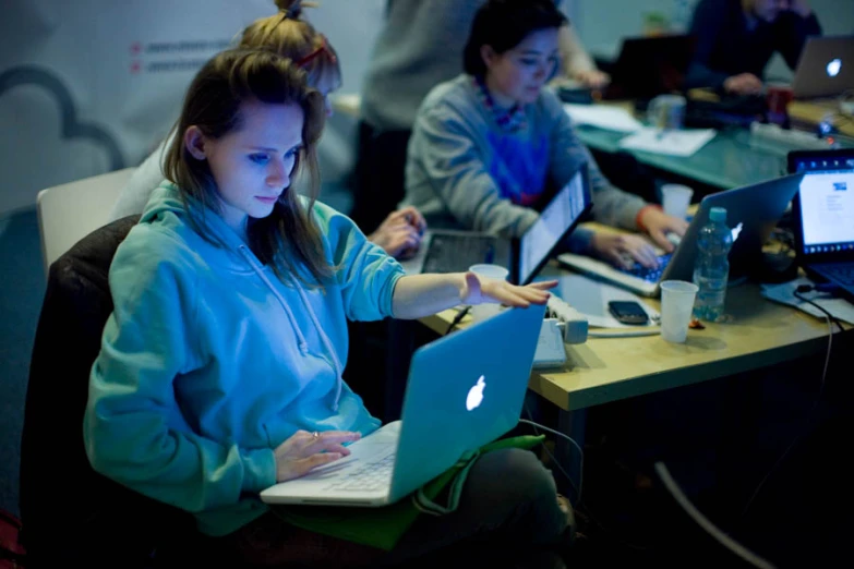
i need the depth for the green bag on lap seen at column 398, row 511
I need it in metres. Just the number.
1.64
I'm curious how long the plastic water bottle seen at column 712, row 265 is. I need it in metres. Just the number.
0.18
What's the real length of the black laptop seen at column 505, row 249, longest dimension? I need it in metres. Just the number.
0.33
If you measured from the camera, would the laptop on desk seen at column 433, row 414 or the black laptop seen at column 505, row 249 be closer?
laptop on desk
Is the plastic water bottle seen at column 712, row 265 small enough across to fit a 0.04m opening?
No.
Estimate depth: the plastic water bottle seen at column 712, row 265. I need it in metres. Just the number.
2.06
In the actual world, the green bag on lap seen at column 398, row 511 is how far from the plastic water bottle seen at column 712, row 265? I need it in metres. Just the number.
0.72
